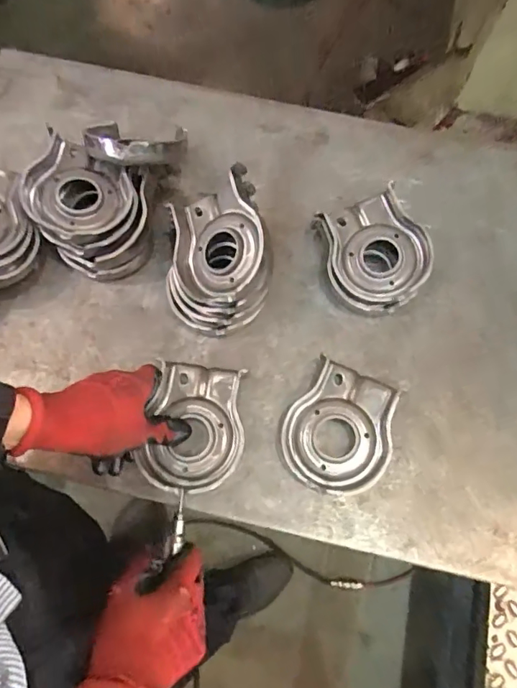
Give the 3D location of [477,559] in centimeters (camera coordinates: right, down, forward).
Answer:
(20.4, 20.0, 44.3)

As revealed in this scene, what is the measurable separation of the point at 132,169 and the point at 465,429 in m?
0.445

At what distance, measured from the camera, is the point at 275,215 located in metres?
0.557

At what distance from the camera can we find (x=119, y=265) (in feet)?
1.674

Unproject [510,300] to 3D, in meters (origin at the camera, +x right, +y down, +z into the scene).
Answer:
(0.273, -0.047, 0.516)

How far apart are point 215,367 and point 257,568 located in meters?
0.727

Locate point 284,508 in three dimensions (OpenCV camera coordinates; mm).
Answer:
(25, 156, 457)

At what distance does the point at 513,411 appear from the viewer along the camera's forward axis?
48.1 centimetres

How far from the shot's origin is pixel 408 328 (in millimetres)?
515

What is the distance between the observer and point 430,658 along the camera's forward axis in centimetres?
103.2

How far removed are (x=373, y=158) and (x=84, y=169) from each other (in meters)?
0.338

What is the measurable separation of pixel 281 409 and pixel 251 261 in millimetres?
153

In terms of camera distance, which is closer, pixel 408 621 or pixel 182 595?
pixel 182 595

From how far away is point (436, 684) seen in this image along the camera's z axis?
1004 millimetres

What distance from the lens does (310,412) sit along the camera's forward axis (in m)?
0.478

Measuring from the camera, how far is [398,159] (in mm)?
592

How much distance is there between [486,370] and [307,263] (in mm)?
221

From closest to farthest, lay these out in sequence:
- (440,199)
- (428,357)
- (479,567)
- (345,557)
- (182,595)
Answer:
(182,595) → (479,567) → (428,357) → (440,199) → (345,557)

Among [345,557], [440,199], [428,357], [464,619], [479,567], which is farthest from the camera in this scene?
[345,557]

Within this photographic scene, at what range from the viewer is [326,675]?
99.3 centimetres

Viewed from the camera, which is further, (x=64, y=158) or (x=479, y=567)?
(x=64, y=158)

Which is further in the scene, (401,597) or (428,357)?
(401,597)

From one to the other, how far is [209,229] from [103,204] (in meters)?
0.119
